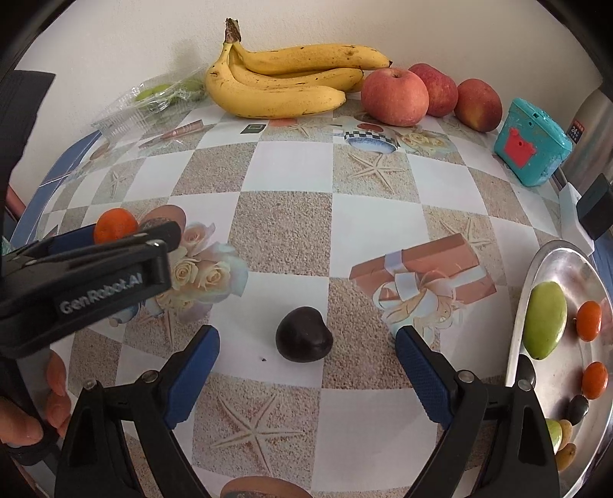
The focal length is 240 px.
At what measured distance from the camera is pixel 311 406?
0.101m

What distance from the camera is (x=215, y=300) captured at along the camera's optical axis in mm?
127

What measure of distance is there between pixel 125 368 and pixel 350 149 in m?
0.235

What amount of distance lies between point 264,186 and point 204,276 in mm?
76

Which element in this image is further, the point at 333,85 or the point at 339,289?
the point at 333,85

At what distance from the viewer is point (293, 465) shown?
85 millimetres

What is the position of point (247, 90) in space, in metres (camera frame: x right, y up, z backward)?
(-0.060, 0.181, -0.191)

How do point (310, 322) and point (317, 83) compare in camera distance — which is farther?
point (317, 83)

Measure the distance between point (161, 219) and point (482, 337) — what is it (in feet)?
0.783

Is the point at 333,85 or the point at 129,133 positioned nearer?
the point at 333,85

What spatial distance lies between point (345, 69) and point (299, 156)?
147mm

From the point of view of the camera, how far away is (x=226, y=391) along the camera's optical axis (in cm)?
10.4

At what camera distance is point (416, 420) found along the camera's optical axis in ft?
0.303

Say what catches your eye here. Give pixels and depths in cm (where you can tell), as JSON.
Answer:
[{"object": "green fruit", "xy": [545, 320]}, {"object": "teal box", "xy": [533, 142]}, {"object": "steel kettle", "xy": [590, 134]}, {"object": "metal tray", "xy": [556, 264]}, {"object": "dark plum", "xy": [304, 334], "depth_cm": 10.1}]

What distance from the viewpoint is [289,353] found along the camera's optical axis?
0.335ft

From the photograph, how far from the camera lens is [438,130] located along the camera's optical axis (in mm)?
204

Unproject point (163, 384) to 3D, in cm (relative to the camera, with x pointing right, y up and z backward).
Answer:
(-5.0, -4.3, -6.3)

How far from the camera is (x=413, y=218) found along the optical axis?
0.477 feet
